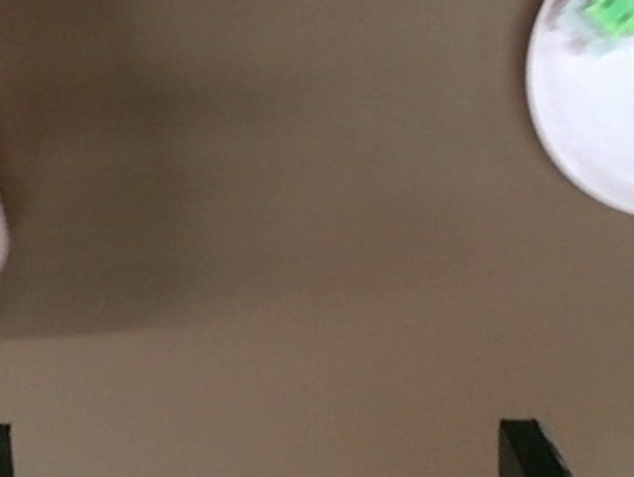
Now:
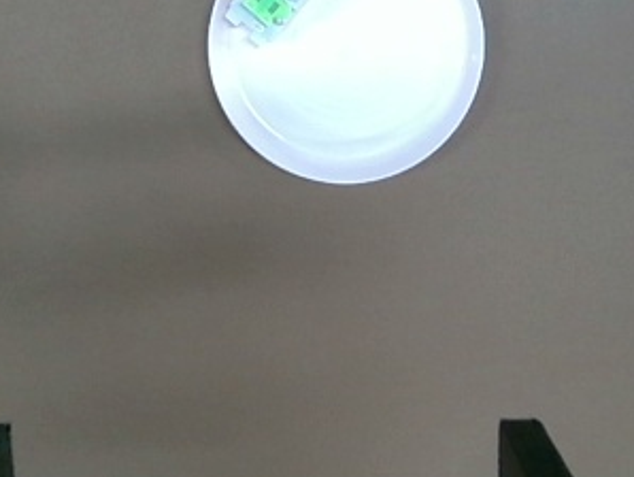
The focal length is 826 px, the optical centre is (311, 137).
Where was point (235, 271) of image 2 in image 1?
[527, 305]
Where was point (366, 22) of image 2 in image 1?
out of view
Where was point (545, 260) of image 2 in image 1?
out of view
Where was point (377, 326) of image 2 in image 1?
out of view
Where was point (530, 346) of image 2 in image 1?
out of view
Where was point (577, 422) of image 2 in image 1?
out of view
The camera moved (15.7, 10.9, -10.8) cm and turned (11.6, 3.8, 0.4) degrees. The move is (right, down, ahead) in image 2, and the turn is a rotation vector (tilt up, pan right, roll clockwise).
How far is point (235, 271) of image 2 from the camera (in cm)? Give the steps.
In image 1: (527, 305)
Lens distortion: small
Without the rotation = (527, 305) rotated by (-11.6, -3.8, -0.4) degrees = (483, 484)
Disparity in x = 483 - 235 = 248 px
Pixels from centre = 483 - 311 = 172 px
Depth = (focal length * move right - pixels from centre * move ahead) / disparity = (826 * 15.7 - 172 * (-10.8)) / 248 = (12968.2 - (-1857.6)) / 248 = 14825.8 / 248 = 59.8 cm
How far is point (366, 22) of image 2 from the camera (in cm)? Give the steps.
In image 1: out of view, so can't triangulate
Estimated depth ≈ 56.4 cm
